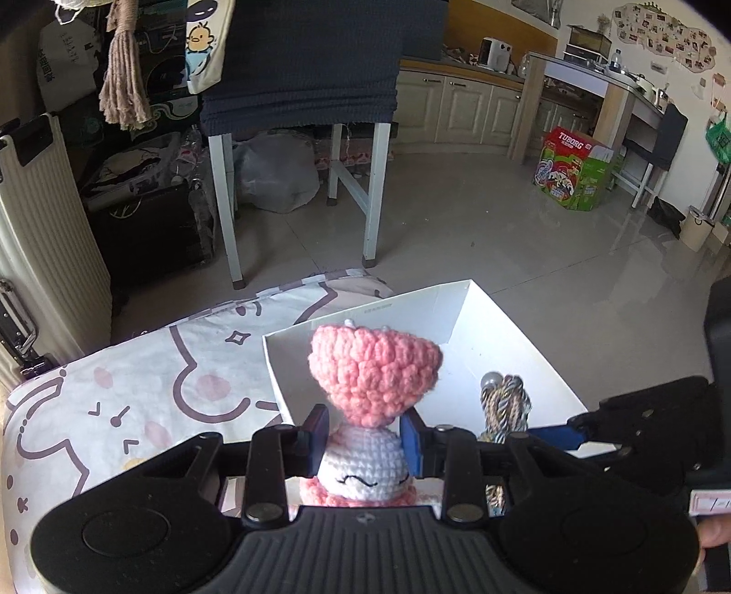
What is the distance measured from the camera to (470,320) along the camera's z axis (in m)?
0.418

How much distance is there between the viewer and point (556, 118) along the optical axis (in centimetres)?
136.5

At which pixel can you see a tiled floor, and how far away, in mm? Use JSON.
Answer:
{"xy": [548, 256], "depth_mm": 963}

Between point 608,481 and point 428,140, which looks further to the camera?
point 428,140

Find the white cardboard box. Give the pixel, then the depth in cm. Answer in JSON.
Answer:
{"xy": [411, 306], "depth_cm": 38.3}

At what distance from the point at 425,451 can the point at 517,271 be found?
90.9cm

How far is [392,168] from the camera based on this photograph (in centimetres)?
119.7

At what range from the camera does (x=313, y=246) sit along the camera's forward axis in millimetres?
852

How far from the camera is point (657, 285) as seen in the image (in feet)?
3.156

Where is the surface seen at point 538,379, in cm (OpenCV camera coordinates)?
(18.3, 3.7, 34.2)

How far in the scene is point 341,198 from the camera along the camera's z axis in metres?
1.014

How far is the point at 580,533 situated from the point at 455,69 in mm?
1554

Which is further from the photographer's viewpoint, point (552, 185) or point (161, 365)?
point (552, 185)

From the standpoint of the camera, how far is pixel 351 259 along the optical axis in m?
0.834

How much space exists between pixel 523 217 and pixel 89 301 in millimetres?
1285

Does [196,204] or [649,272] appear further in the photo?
[649,272]

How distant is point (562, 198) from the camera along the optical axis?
3.900ft

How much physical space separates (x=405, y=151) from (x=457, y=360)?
1.188m

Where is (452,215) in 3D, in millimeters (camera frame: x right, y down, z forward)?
(263, -410, 1024)
